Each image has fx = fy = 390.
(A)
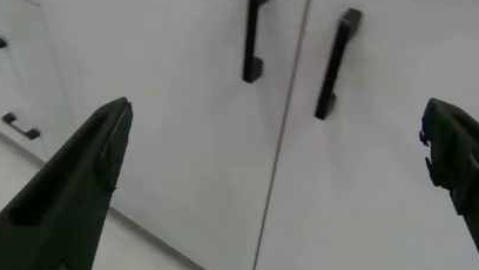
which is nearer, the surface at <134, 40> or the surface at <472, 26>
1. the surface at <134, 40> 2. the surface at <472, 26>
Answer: 2
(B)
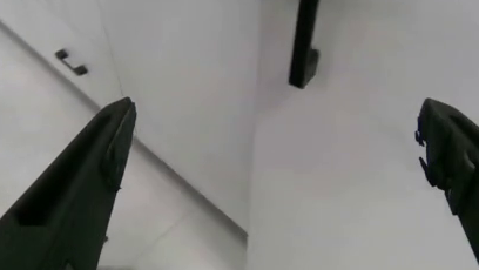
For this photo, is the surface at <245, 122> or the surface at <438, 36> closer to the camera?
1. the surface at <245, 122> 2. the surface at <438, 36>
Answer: 2
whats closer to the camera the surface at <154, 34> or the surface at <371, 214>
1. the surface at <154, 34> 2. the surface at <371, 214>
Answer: 2
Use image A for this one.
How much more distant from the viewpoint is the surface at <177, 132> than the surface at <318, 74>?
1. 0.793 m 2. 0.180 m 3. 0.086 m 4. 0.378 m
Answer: 2
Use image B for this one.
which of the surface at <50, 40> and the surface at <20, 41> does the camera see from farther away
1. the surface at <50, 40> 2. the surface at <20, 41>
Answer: 2
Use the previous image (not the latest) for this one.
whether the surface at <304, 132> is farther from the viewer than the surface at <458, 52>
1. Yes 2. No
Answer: 1
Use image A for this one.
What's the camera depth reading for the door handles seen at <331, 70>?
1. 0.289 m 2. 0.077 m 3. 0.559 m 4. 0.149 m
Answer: 1
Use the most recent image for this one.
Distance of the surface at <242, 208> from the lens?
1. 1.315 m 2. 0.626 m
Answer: 2
